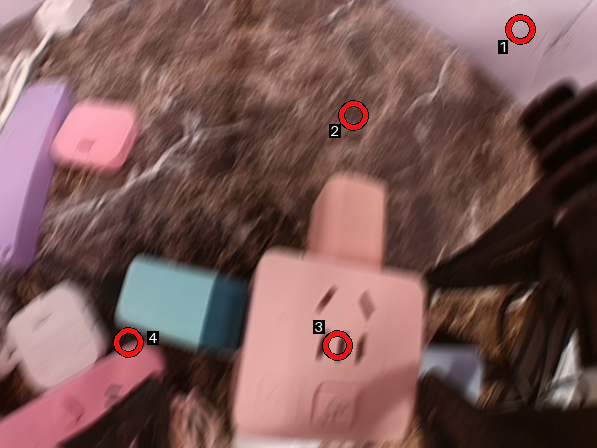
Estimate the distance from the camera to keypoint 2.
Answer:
Relative to the camera, keypoint 2 sits at a depth of 0.283m.
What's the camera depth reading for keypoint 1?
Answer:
In camera coordinates, keypoint 1 has a depth of 0.345m.
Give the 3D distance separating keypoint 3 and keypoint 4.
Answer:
The vector from keypoint 3 to keypoint 4 has a length of 0.152m.
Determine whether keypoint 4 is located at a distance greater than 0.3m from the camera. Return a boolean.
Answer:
False
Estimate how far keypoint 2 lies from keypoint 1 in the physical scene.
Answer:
Measured point to point, keypoint 1 and keypoint 2 are 0.369m apart.
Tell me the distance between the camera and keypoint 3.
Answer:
Looking through the camera, keypoint 3 is about 0.092m away.
